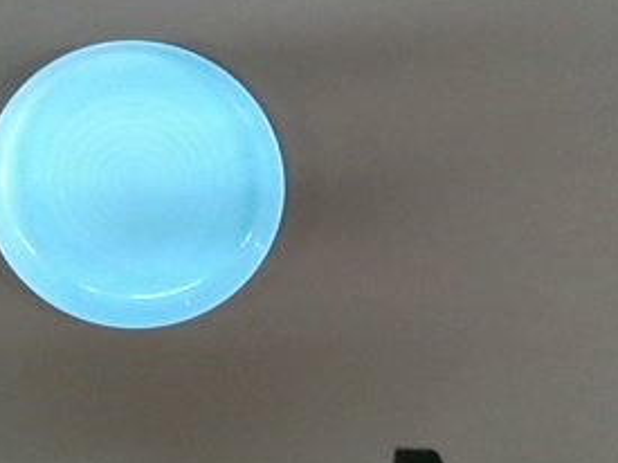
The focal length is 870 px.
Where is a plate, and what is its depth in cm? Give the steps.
Position in the image: (135, 160)
Opposite edges: (133, 41), (133, 329)
Size in pixels = 329 - 41 = 288 px
True size ≈ 18.7 cm
Distance = focal length · true size / size in pixels = 870 · 18.7 / 288 = 56.5 cm
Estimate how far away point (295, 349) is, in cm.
58.5
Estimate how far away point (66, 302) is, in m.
0.563
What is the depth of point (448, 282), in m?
0.575
